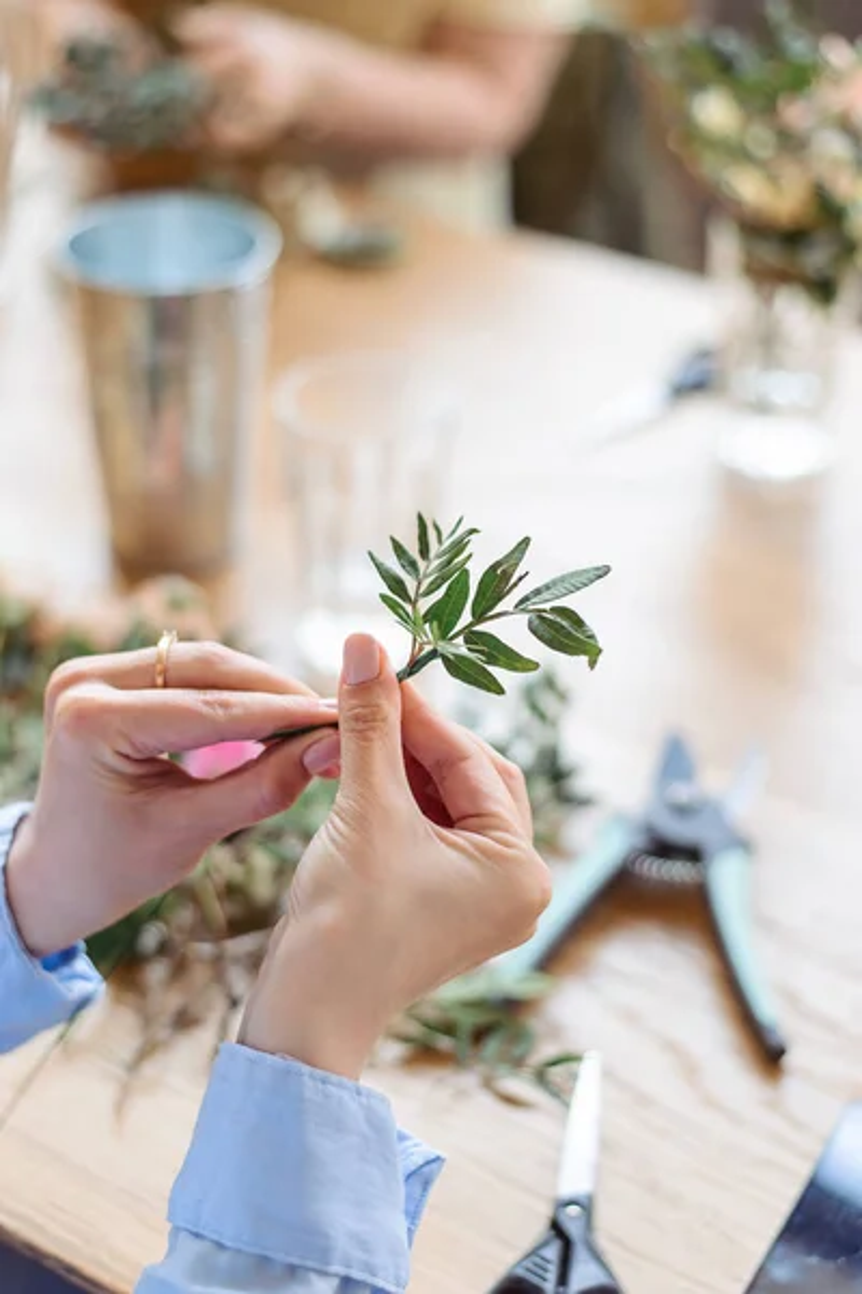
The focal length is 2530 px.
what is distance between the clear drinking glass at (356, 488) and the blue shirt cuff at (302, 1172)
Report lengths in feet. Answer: 1.7 ft
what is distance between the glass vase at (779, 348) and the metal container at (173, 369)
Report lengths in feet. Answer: 1.3 ft
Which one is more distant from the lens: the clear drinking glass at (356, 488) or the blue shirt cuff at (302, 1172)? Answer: the clear drinking glass
